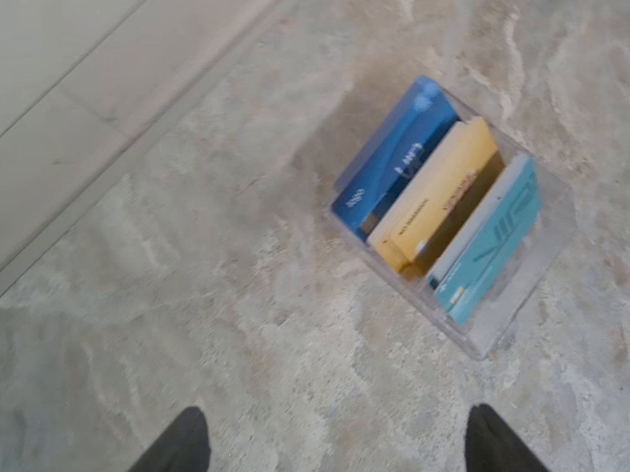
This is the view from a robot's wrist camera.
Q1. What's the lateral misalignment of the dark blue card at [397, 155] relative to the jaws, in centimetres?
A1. right by 4.0 cm

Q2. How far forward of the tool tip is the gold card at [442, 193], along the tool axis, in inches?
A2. 5.9 in

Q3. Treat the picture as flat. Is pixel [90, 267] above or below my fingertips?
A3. above

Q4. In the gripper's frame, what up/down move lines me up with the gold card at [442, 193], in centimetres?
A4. down by 2.1 cm

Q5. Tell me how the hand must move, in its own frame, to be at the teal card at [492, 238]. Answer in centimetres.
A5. right by 9.6 cm, down by 4.5 cm and forward by 14.2 cm

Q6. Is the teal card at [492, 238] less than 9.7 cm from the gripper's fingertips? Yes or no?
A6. no

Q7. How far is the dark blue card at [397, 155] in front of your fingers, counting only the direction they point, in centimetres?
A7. 16.4 cm

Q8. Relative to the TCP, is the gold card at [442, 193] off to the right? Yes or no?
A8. yes

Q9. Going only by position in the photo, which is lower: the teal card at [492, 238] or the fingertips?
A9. the fingertips

